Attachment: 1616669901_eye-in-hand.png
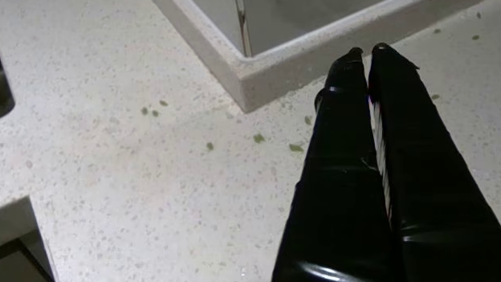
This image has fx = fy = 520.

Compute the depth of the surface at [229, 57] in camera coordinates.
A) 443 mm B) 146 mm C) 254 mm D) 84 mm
A
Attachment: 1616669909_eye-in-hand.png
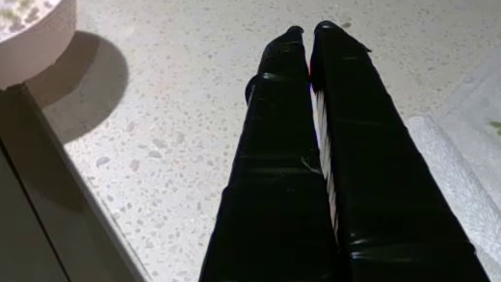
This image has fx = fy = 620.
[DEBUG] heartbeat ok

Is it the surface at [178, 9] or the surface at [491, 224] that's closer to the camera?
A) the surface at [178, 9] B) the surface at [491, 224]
B
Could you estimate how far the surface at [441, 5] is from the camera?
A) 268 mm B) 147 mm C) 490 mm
C
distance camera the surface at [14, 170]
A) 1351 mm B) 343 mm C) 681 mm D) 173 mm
C
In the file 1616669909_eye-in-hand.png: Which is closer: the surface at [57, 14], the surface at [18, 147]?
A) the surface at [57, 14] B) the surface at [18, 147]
A
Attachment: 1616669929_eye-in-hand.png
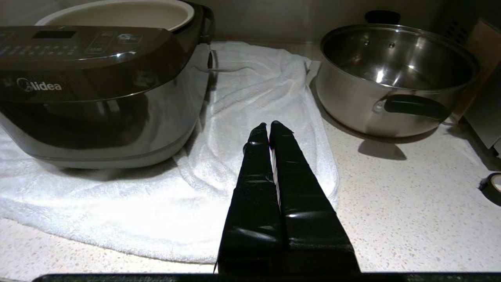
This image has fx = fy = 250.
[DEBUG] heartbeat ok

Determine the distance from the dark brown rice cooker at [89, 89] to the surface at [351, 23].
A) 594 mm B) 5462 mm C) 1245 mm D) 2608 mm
A
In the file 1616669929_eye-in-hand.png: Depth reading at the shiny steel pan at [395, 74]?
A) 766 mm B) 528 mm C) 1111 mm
B
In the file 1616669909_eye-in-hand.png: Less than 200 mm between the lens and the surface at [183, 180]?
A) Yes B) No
B
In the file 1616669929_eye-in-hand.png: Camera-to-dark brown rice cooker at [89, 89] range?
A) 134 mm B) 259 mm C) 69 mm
B
